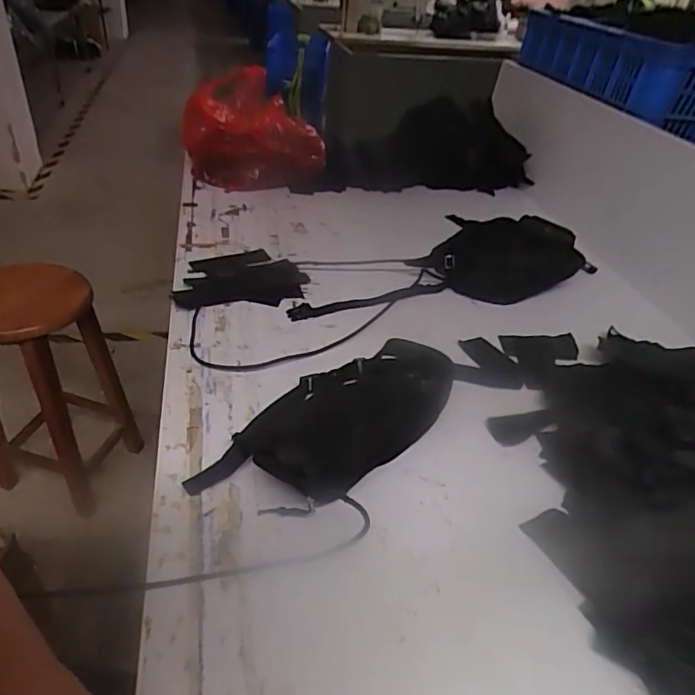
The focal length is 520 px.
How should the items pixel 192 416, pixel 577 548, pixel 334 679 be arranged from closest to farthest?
pixel 334 679
pixel 577 548
pixel 192 416

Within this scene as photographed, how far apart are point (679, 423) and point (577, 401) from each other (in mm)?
140

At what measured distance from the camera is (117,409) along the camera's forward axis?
145.5 centimetres

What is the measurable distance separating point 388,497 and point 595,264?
0.765 m

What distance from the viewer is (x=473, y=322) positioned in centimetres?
88.5

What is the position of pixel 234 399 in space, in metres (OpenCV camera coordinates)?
(-0.152, 0.070, 0.678)

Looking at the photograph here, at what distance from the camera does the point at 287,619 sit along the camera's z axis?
0.453m

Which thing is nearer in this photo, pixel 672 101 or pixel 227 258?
pixel 227 258

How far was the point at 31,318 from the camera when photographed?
1032mm

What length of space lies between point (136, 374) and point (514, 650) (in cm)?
185.8

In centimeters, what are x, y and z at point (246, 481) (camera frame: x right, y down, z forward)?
(-11.5, 15.3, 57.3)

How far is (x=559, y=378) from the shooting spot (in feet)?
2.620

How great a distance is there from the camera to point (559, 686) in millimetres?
448

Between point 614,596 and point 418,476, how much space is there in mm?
216

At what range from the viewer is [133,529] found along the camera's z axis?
144.9 centimetres

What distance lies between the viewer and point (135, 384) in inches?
79.85

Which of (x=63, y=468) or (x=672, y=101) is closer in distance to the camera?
(x=672, y=101)

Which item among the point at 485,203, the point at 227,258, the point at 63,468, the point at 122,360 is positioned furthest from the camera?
the point at 122,360

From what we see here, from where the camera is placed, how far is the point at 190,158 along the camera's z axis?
134.9 cm

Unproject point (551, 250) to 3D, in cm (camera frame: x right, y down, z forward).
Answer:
(37.0, -17.5, 101.8)

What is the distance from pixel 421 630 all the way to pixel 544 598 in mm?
132

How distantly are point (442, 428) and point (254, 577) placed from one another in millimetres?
303

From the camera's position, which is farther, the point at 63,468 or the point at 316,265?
the point at 63,468
